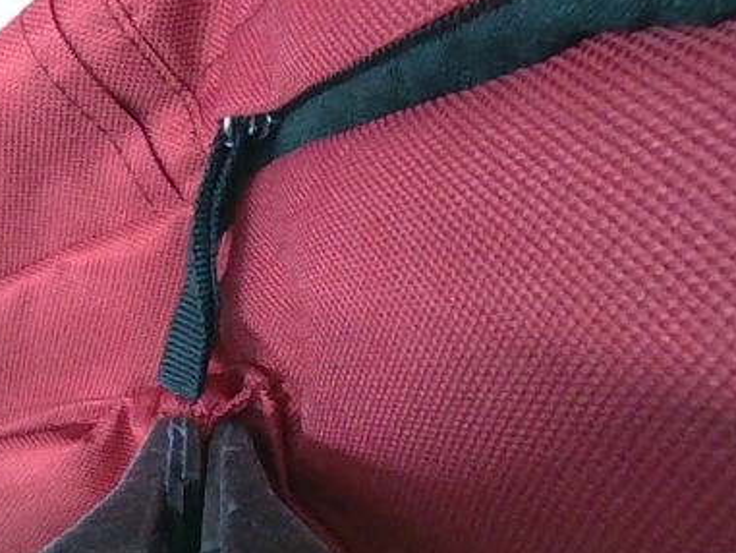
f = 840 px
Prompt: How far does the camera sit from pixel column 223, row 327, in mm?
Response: Roughly 154 millimetres.

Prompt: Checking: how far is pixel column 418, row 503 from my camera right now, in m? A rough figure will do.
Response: Its depth is about 0.13 metres.

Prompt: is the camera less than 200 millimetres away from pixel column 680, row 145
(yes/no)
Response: yes

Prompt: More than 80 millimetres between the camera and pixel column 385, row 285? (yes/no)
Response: yes

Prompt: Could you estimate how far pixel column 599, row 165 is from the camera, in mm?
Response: Around 103 millimetres.

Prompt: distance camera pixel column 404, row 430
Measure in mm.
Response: Estimated at 125 millimetres.

